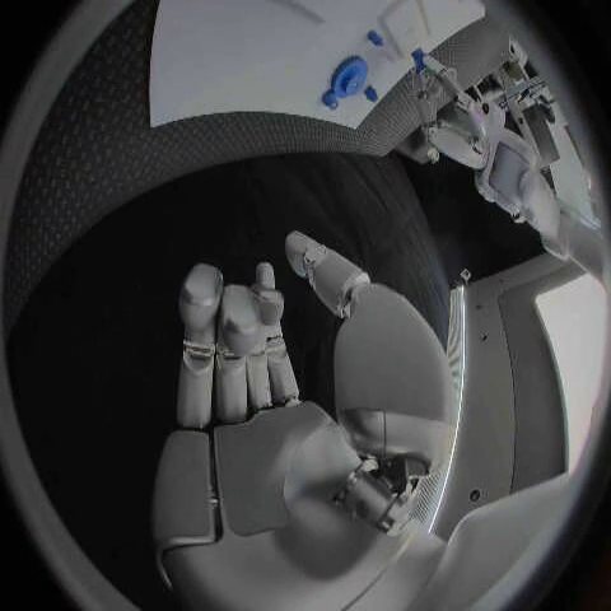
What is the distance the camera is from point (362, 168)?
1297 mm

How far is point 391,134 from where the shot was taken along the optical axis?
42.1 centimetres

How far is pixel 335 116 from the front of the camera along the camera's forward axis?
0.239 meters

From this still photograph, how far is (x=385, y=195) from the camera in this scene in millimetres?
1469

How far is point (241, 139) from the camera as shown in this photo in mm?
183

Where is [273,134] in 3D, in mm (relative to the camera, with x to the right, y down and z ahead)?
(-42, -209, 210)

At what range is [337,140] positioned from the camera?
32.6cm

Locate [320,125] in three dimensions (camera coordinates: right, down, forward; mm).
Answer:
(36, -265, 247)

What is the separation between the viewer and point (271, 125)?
0.629 feet

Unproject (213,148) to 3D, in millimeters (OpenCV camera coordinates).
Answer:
(-111, -160, 165)

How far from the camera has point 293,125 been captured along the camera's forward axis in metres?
0.215

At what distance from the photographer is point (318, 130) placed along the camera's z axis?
25.9 cm
